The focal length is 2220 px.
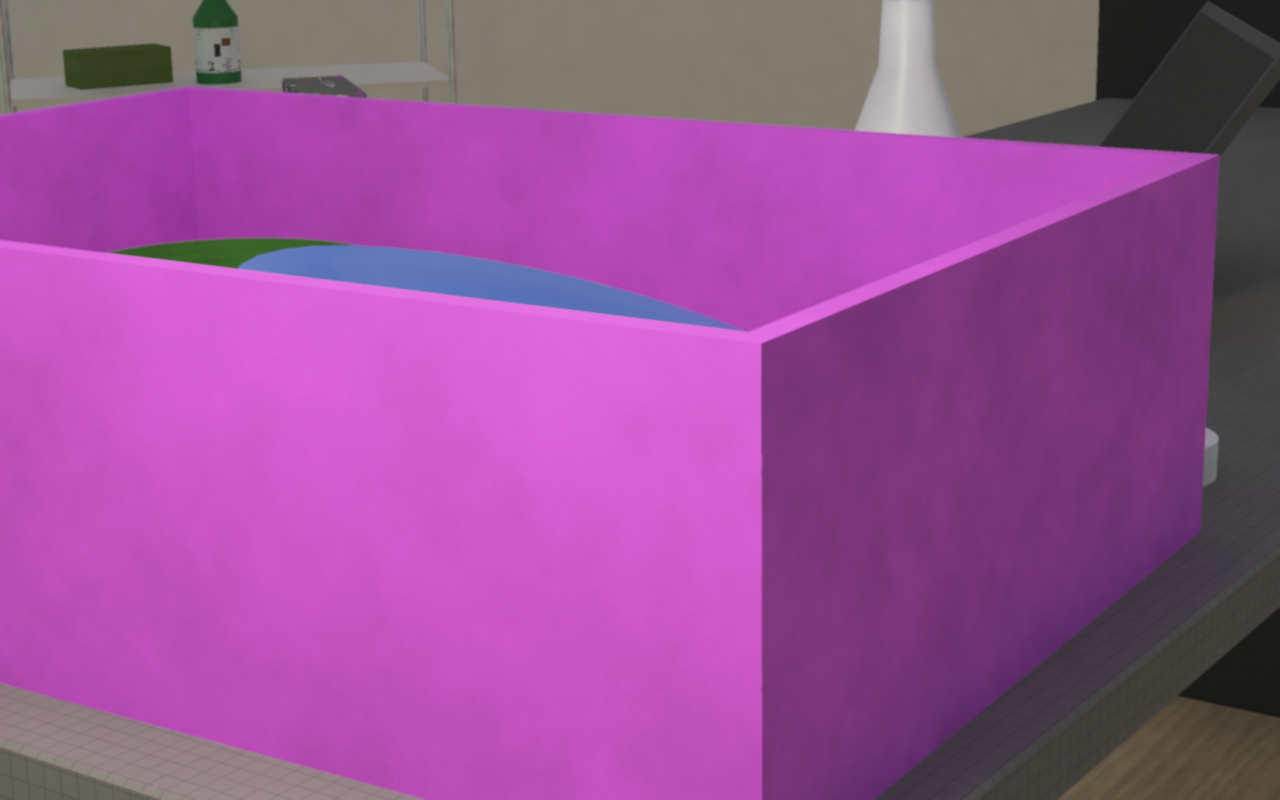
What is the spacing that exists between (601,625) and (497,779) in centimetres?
7.4

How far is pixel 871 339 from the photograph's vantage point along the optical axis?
68.6 centimetres

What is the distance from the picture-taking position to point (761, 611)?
2.120 feet

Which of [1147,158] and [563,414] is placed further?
[1147,158]

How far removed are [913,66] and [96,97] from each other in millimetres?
1751

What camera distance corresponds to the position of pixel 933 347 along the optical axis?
0.72 metres

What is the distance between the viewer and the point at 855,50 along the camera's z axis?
142.58 inches

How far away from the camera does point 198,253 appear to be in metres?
1.19

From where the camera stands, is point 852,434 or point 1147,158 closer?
point 852,434

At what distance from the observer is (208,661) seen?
0.78 metres

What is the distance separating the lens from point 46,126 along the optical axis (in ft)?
3.83

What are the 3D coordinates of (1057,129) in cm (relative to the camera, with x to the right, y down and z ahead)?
(42.5, -27.5, 225.6)

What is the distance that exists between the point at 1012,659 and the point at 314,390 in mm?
281

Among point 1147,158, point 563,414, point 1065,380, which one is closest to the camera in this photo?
point 563,414

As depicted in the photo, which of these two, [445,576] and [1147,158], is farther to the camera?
[1147,158]

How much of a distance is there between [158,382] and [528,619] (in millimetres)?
164

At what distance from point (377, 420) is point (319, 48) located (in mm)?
3578

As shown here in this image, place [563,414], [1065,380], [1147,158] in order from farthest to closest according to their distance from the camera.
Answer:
[1147,158]
[1065,380]
[563,414]

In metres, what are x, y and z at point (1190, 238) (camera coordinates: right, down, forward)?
(0.231, -0.068, 0.932)

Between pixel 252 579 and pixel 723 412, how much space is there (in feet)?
0.67

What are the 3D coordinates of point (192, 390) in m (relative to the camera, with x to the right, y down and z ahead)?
(-0.152, -0.003, 0.752)

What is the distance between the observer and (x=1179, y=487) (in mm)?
961

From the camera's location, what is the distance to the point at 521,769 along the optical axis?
0.71 m
